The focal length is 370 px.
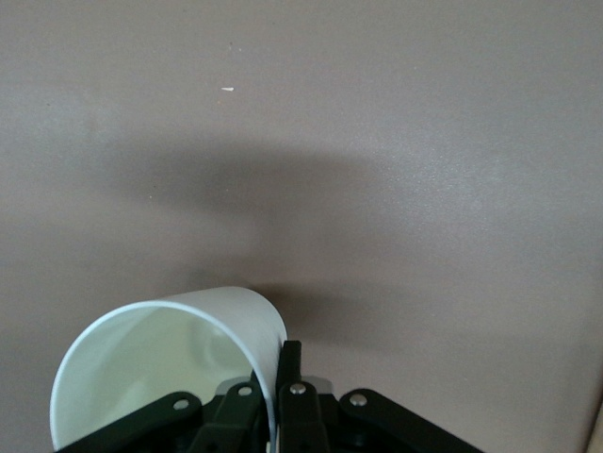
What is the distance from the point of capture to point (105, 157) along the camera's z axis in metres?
0.202

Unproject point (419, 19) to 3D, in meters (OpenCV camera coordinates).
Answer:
(0.057, -0.103, 0.178)

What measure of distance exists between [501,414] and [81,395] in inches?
8.08

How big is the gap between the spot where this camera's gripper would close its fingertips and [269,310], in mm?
29

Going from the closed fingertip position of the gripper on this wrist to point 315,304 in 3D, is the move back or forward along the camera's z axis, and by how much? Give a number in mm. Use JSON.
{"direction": "forward", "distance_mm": 37}

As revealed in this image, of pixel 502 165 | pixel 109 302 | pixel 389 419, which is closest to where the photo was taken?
pixel 389 419

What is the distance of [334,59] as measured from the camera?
18.4cm

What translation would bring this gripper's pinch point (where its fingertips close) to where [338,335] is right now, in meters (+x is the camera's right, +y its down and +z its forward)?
(0.030, 0.000, 0.038)

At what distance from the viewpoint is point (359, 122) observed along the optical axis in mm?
187

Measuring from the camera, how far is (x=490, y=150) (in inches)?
7.18

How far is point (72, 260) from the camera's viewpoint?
212 millimetres

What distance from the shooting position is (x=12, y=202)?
8.30 inches

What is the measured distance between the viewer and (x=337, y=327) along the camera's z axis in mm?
201

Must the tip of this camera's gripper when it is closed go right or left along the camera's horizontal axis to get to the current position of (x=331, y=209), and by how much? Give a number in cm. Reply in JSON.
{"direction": "right", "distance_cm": 2.5}

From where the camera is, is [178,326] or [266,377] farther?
[178,326]

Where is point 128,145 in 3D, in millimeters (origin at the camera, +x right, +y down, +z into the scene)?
(-97, -45, 200)

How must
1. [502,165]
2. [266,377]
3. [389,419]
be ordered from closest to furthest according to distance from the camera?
[389,419], [266,377], [502,165]

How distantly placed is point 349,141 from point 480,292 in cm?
10.5

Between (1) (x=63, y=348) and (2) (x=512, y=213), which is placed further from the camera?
(1) (x=63, y=348)

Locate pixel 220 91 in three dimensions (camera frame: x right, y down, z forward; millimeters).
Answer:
(-44, -72, 192)

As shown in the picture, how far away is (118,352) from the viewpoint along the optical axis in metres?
0.148

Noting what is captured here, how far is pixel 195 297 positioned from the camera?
0.148m

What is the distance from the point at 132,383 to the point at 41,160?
0.139 metres

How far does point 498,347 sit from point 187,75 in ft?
0.725

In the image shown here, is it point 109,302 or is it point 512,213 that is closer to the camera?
point 512,213

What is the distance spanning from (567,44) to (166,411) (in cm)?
22.8

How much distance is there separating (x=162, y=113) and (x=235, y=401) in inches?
6.03
